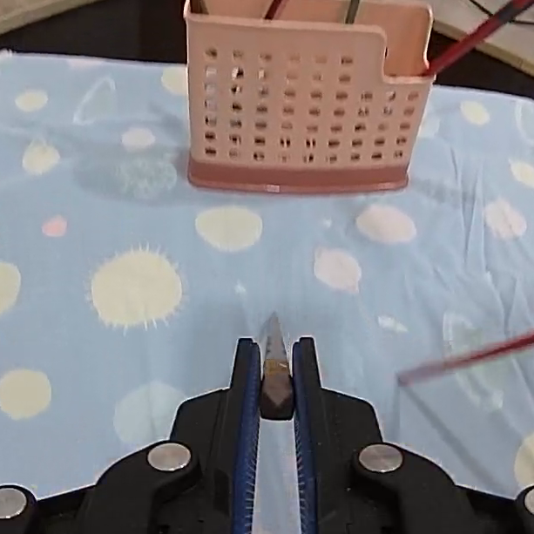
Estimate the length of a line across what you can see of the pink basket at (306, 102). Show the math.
True span ~ 17.8 cm
Edge pixels: (189, 88), (427, 96)
Span in the image = sqrt((427 - 189)**2 + (96 - 88)**2) = 238 px
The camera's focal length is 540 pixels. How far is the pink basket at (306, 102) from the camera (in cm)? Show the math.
Distance = focal length * true span / span in the image = 540 * 17.8 / 238 = 40.4 cm
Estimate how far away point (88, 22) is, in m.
0.665
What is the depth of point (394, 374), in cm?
31.5
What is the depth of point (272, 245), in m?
0.388
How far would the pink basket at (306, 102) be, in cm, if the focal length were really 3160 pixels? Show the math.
Distance = focal length * true span / span in the image = 3160 * 17.8 / 238 = 236.3 cm
